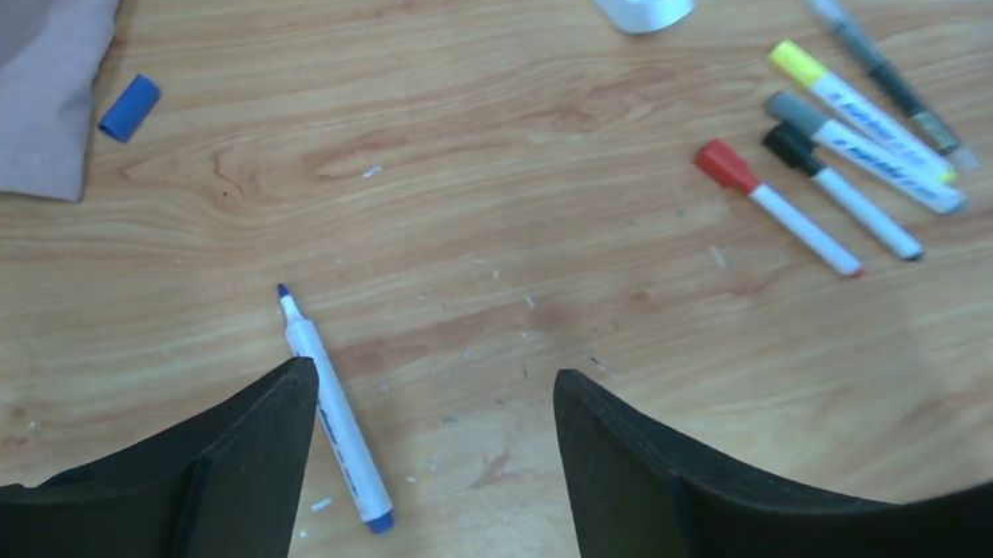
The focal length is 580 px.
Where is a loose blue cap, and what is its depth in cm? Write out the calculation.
Position in the image: (127, 107)
Edges: (109, 135), (152, 81)
Span in the image = √((152 − 109)² + (135 − 81)²) = 69 px
Actual span ≈ 3.2 cm
Depth = focal length × actual span ÷ span in the image = 580 × 3.2 ÷ 69 = 26.9 cm
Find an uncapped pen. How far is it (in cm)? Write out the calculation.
Position in the image: (333, 410)
Edges: (282, 284), (384, 530)
Span in the image = √((384 − 282)² + (530 − 284)²) = 266 px
Actual span ≈ 11.2 cm
Depth = focal length × actual span ÷ span in the image = 580 × 11.2 ÷ 266 = 24.4 cm
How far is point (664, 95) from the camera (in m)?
0.32
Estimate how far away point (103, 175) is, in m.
0.25
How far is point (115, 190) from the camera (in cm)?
25.4
